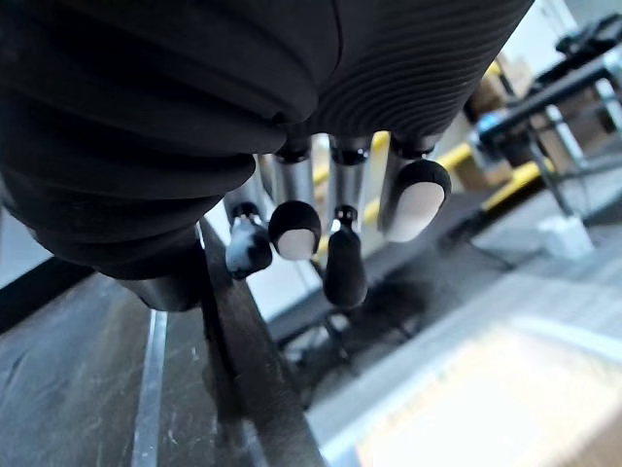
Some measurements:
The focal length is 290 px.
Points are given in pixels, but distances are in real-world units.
Going straight from point [49, 418] to point [84, 385] covers 1.1in.
Measured from the camera, point [353, 102] is 2.9in away.
Measured point to point, point [353, 102] and point [357, 273] are 2.5in apart.
The camera sees point [357, 273] at a depth of 4.6in.
The range from the camera to point [234, 374] is 3.2in.
A string stretched from point [73, 439] to point [562, 346] would measure 46.2in.
From where the picture was taken, point [73, 439] is about 5.2in away.
The camera sees point [562, 346] at a depth of 34.5in.
